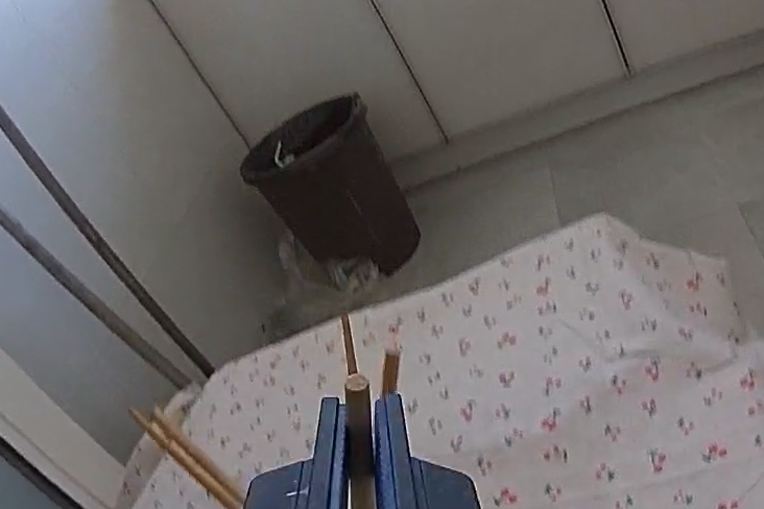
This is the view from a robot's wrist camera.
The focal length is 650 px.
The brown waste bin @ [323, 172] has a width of 8.5 inches.
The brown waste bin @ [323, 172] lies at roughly 42.0 inches from the camera.
